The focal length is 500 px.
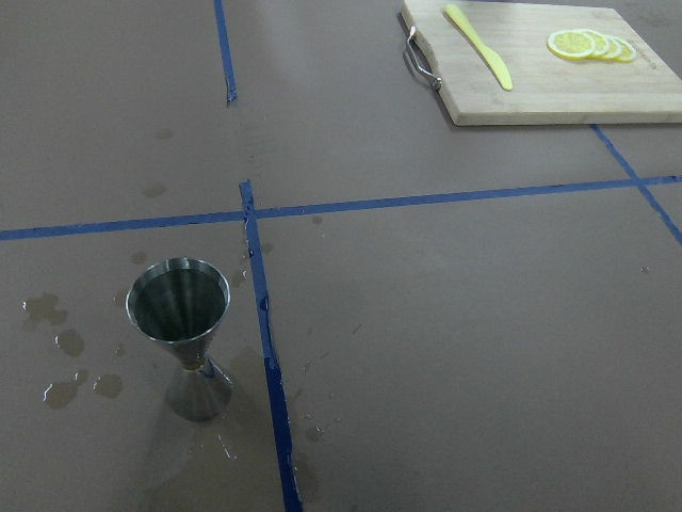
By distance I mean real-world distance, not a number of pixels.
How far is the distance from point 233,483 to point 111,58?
45.4 cm

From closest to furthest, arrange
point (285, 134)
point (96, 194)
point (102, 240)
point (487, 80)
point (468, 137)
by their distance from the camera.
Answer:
point (102, 240) < point (96, 194) < point (285, 134) < point (468, 137) < point (487, 80)

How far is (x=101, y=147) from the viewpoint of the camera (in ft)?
1.468

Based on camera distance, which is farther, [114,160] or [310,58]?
[310,58]

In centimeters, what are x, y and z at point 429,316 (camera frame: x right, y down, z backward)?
(6.9, 4.5, -38.6)

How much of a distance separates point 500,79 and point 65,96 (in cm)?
45.8

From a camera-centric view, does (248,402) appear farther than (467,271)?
No

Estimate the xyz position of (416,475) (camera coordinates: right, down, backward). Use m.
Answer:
(0.047, 0.137, -0.314)

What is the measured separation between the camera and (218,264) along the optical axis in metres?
0.390

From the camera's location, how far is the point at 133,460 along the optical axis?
299 mm

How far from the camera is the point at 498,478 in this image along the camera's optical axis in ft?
1.049

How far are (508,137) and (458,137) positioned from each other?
58 millimetres

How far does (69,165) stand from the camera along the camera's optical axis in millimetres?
431

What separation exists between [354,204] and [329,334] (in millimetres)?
134

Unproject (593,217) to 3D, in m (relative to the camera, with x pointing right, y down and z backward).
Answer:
(0.241, -0.040, -0.476)

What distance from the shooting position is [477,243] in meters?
0.437

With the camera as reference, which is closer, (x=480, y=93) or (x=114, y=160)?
(x=114, y=160)

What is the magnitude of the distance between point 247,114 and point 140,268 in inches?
8.02

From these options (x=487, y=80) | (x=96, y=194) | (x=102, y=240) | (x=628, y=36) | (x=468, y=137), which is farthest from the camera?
(x=628, y=36)

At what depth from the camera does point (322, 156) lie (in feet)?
1.568

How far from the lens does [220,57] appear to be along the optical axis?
55.1 centimetres

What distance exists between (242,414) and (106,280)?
14.7 cm

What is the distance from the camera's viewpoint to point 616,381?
14.67 inches
